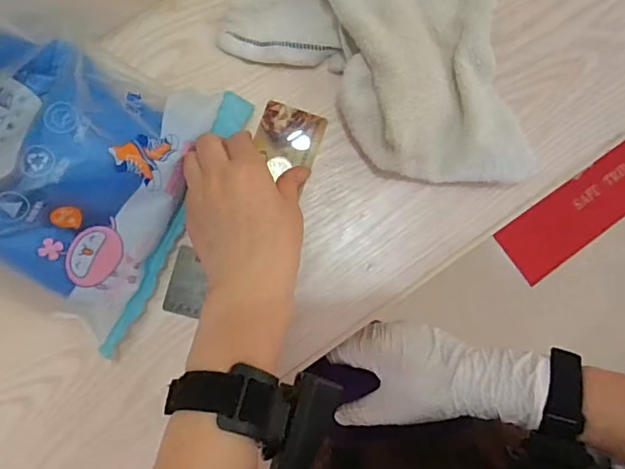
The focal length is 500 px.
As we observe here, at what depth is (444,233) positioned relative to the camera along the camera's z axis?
16.43 inches

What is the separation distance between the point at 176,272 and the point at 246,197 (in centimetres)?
12.2

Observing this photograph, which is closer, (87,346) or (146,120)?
(146,120)

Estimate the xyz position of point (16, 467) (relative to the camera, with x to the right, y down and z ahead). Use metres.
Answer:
(-0.229, 0.180, 0.408)

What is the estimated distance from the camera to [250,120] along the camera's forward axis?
1.371ft

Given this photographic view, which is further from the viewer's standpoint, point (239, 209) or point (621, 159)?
point (621, 159)

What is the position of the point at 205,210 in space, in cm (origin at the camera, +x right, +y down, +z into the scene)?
(-7.2, -1.7, 34.0)

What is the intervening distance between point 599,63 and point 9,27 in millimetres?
465

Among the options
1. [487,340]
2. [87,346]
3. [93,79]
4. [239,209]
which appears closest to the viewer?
[239,209]

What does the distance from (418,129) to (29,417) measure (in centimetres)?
37.7

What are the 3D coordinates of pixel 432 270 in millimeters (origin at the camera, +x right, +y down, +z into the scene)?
(99, 29, 417)

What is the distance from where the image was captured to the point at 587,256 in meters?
1.573

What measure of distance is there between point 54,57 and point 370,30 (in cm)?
23.2

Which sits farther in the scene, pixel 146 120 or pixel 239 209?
pixel 146 120

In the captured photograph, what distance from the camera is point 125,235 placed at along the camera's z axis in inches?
14.64

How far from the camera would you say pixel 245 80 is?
422 millimetres

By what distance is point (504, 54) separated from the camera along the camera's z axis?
42.8cm

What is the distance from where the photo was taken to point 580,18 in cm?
43.0

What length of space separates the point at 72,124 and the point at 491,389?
351 millimetres

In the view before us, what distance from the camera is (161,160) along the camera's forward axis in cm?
36.0

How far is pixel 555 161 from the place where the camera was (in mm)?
416

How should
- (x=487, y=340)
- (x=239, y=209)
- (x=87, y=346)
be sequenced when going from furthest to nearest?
(x=487, y=340) → (x=87, y=346) → (x=239, y=209)

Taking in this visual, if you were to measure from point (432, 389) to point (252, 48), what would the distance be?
31.5cm
